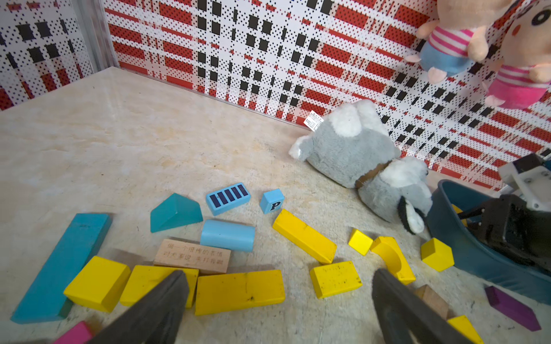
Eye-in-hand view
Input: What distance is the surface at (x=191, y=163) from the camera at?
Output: 320mm
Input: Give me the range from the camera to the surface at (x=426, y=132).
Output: 559mm
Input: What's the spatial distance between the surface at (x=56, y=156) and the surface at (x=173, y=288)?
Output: 317mm
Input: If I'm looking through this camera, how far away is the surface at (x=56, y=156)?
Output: 261mm
